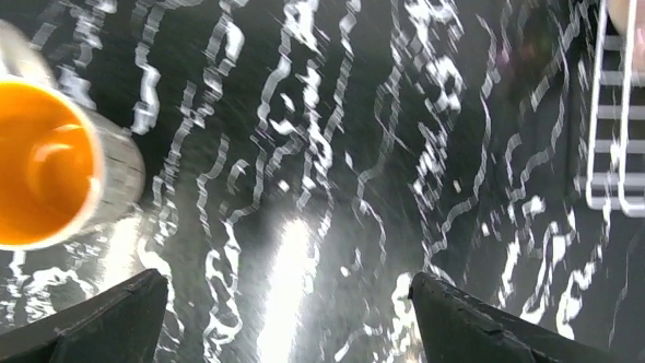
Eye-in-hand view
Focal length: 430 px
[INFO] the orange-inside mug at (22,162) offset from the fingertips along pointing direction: 5.6 in
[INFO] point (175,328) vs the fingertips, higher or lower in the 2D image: lower
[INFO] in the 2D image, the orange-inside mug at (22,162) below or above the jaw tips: above
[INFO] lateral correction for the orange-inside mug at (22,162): 7.5 in to the left
